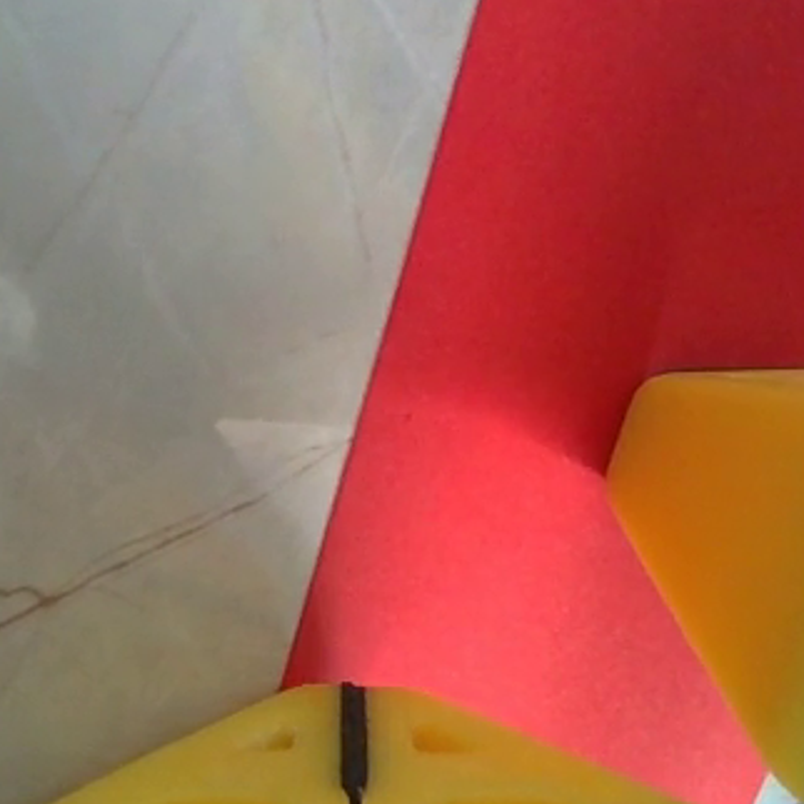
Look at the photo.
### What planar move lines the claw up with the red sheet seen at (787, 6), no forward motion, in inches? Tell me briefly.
Shift it 1.7 inches right and 2.5 inches up.

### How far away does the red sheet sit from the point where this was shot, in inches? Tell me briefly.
3.8 inches from the camera.

